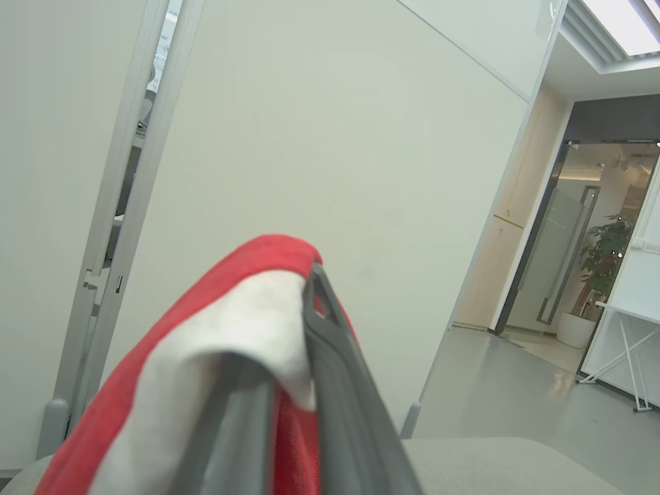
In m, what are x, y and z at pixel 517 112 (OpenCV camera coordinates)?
(0.562, -0.408, 1.147)

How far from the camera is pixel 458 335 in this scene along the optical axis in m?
3.523

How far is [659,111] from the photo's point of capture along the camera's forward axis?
3.137 metres

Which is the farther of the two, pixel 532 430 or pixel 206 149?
pixel 532 430

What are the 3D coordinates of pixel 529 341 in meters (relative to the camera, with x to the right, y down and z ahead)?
(2.047, 0.977, 4.001)

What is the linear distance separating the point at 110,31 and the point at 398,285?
0.871 metres

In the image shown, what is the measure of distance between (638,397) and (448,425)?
2.215 m

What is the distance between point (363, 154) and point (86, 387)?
0.774m

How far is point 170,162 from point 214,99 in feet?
0.480

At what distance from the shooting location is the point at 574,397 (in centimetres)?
278.2

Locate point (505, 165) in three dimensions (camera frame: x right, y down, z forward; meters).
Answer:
(0.515, -0.244, 1.132)

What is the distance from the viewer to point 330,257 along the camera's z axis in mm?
881

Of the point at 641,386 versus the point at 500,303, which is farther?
the point at 500,303

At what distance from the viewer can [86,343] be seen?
24.85 inches

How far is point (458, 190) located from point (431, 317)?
385mm

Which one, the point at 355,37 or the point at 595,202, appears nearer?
the point at 355,37

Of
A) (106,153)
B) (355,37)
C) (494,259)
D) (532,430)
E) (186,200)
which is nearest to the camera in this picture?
(106,153)

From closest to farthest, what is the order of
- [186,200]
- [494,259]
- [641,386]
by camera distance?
[186,200] < [641,386] < [494,259]

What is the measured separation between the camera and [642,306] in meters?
3.071

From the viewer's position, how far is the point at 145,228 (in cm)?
63.8

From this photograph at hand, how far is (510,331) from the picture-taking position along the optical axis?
4005mm

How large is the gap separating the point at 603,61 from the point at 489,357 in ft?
8.215

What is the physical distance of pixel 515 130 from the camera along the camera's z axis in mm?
1146
